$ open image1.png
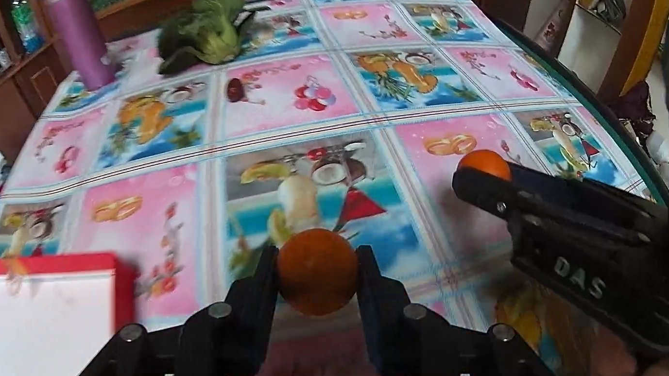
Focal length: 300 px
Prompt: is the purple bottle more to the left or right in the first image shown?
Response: left

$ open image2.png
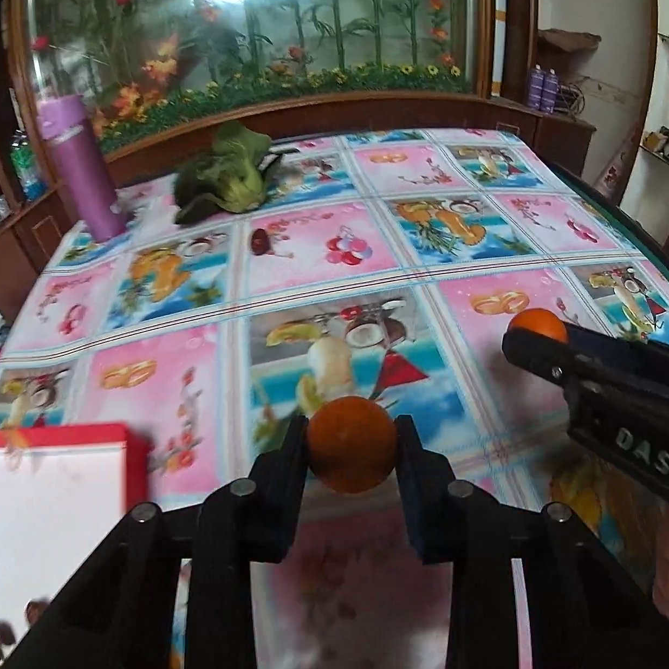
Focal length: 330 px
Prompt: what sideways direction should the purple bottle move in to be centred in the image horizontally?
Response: right

